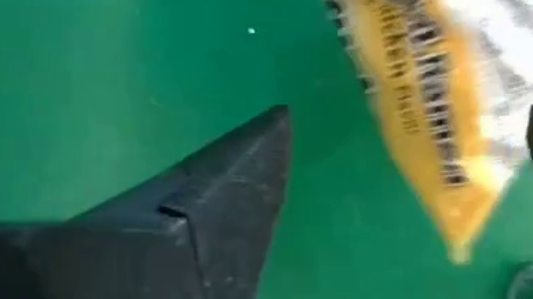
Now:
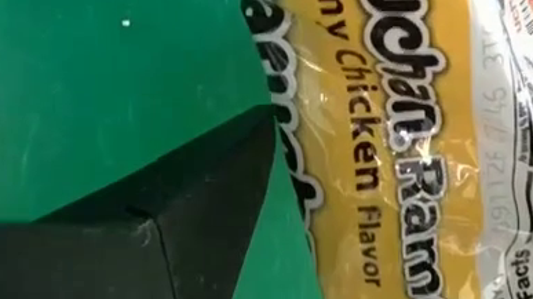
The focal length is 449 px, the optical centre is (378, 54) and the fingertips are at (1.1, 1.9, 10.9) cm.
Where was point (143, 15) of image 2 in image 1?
[264, 24]
